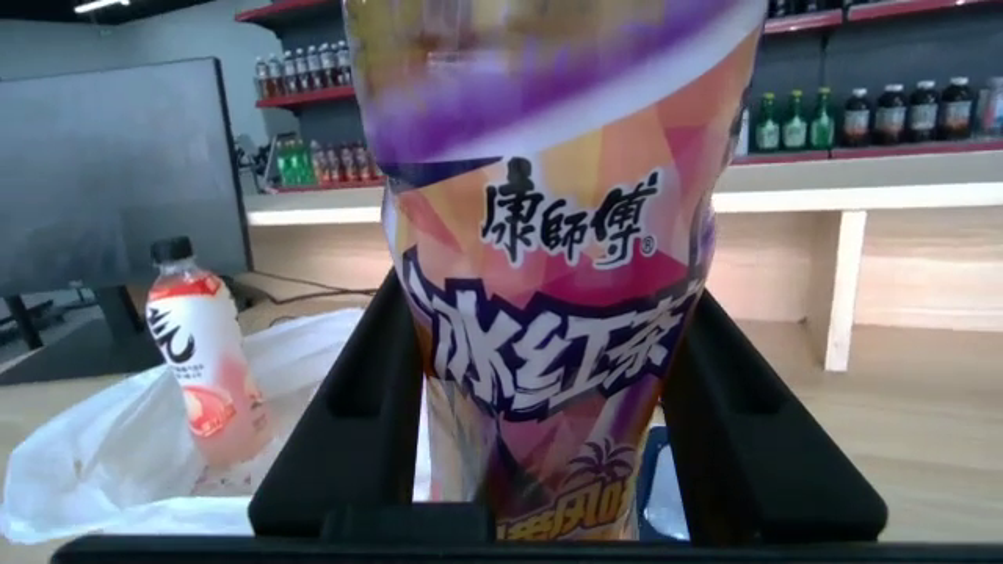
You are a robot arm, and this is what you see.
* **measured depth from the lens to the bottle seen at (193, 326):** 40 centimetres
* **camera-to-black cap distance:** 40 centimetres
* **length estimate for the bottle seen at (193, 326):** 20 centimetres
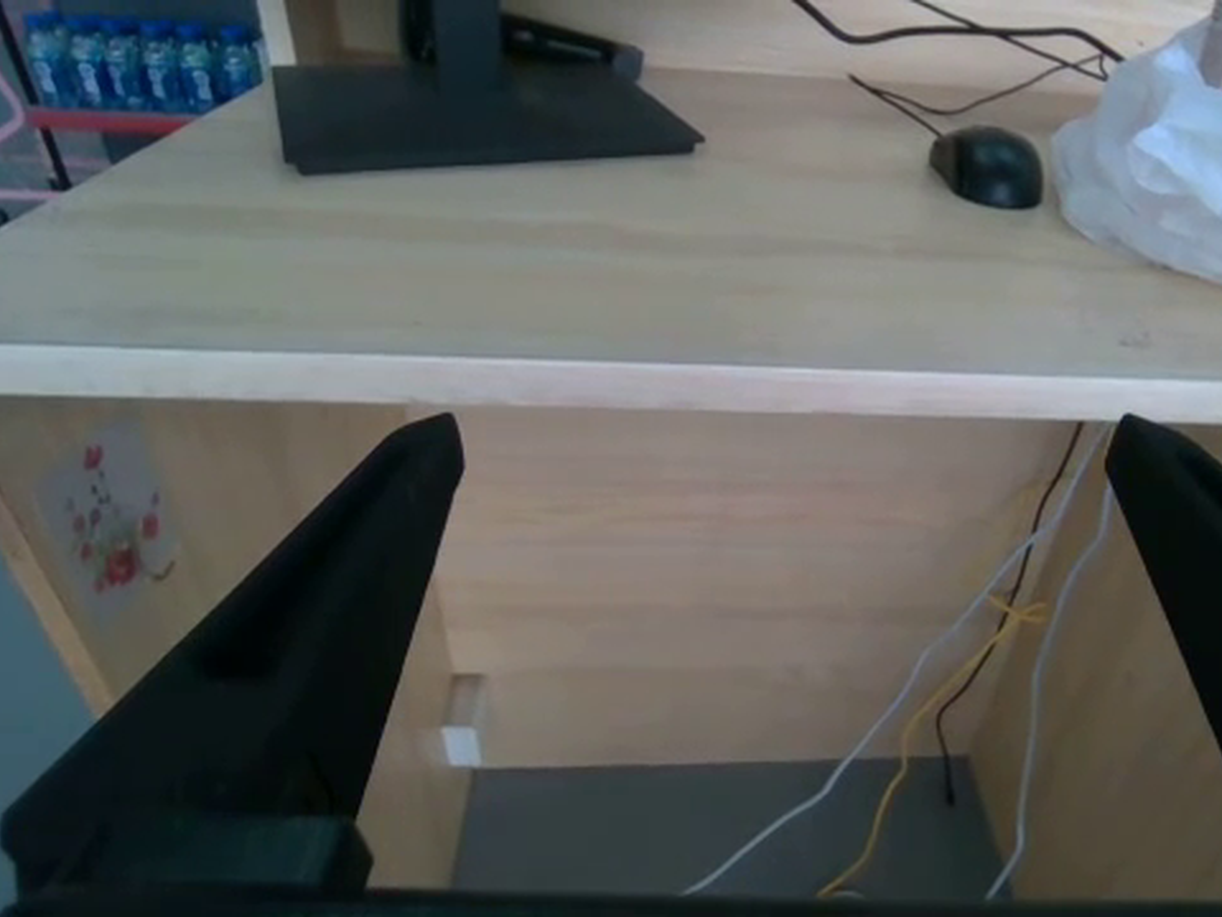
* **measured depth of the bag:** 33 centimetres
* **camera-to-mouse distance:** 46 centimetres
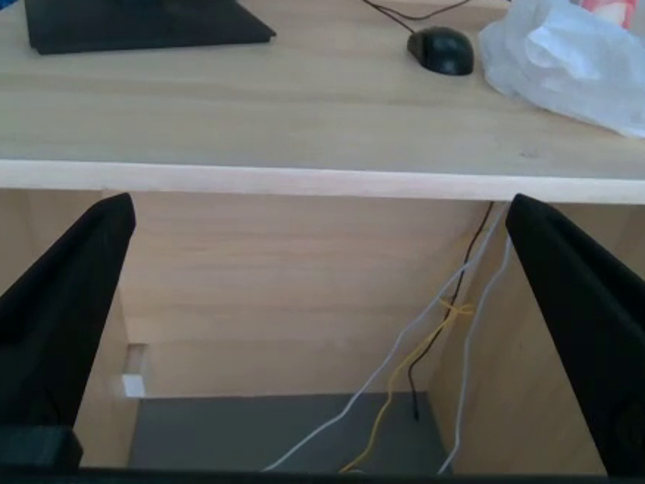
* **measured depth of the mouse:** 45 centimetres
